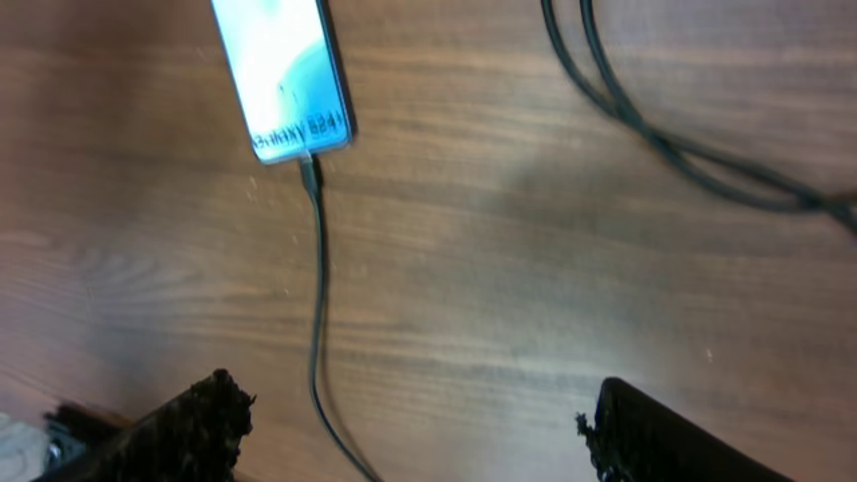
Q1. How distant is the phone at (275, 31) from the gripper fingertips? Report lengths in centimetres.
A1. 23.3 centimetres

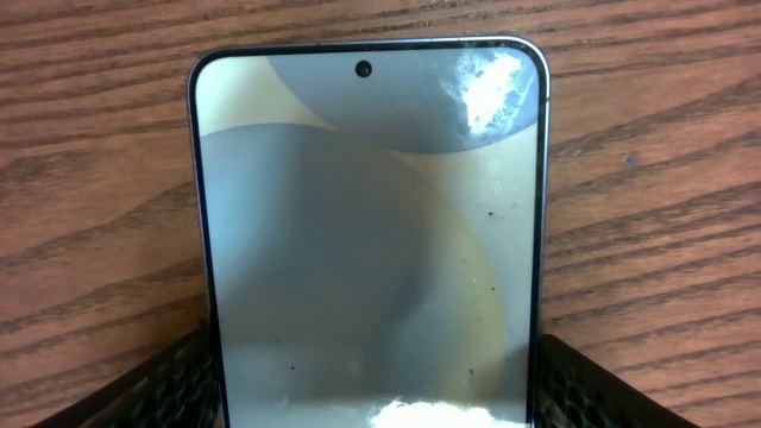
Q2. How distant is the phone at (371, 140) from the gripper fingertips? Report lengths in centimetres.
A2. 5.1 centimetres

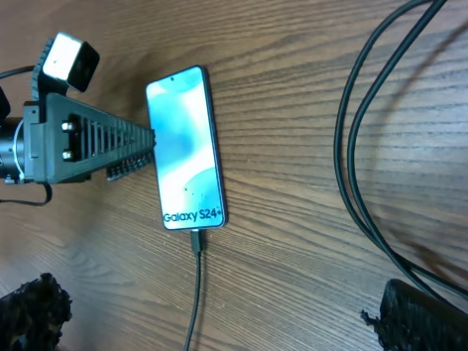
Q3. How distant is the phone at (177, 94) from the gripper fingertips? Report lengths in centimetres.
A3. 26.7 centimetres

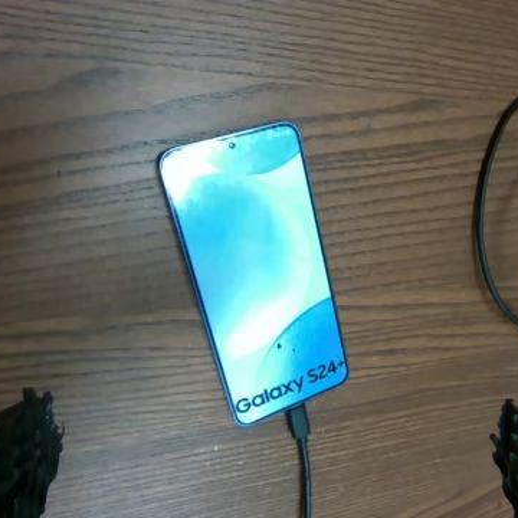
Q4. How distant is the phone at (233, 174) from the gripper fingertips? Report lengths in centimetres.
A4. 16.3 centimetres

